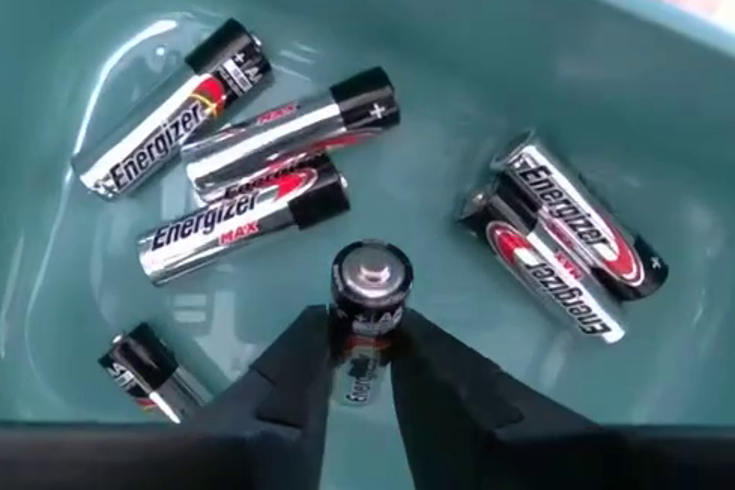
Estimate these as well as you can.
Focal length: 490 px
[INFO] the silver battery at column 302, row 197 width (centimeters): 1.1
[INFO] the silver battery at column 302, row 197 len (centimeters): 5.3
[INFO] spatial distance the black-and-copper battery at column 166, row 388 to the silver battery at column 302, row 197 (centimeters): 6.0
